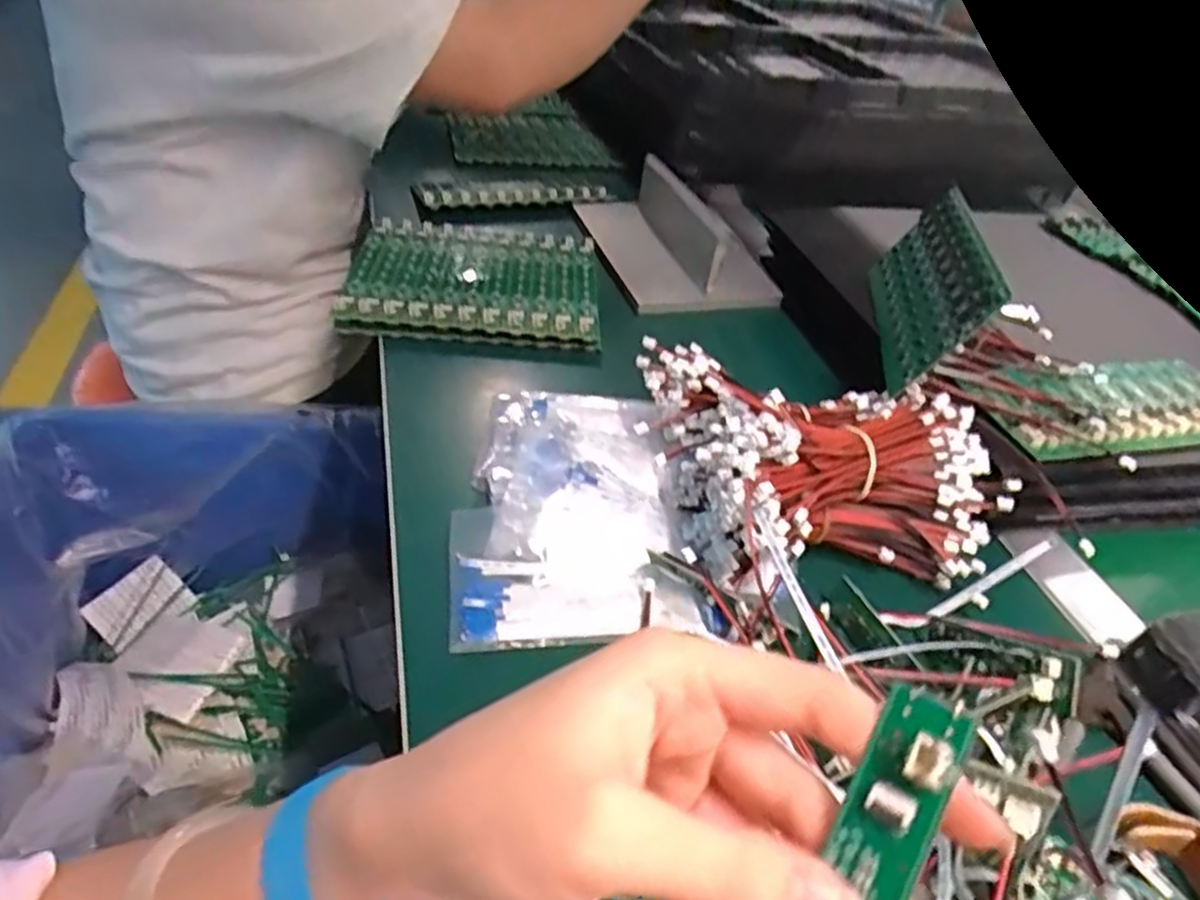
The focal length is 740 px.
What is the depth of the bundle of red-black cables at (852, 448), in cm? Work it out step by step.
Opposite edges: (663, 431), (1014, 499)
True size ≈ 20.3 cm
Size in the image = √((1014 - 663)² + (499 - 431)²) = 358 px
Distance = focal length × true size / size in the image = 740 × 20.3 / 358 = 42.0 cm
